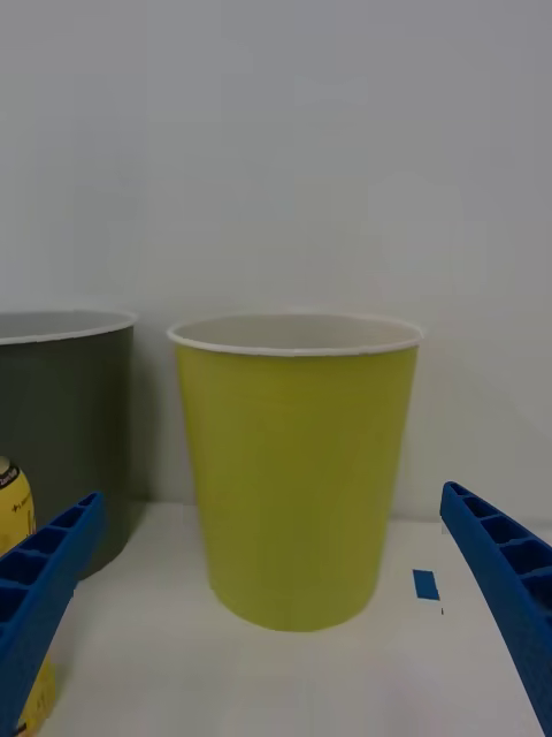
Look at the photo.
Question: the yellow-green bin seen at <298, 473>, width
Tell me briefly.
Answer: About 16.0 centimetres across.

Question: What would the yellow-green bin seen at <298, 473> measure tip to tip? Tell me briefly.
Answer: close to 27.9 centimetres

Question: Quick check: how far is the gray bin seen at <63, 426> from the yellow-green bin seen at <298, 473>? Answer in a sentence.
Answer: It comes to 19.2 centimetres.

